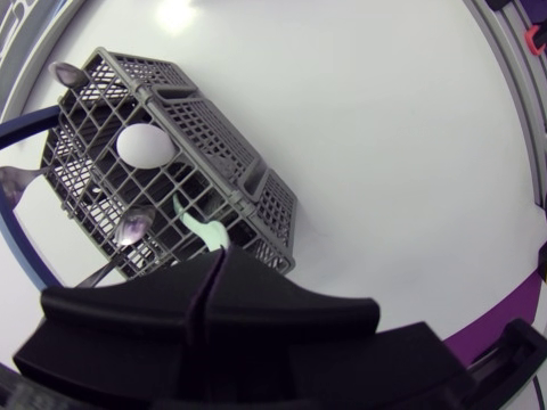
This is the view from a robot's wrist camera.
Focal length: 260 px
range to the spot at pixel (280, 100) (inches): 9.6
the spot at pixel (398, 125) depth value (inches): 9.4
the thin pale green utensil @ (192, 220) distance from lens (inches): 6.4
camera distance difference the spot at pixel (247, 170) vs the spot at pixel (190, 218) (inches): 1.5
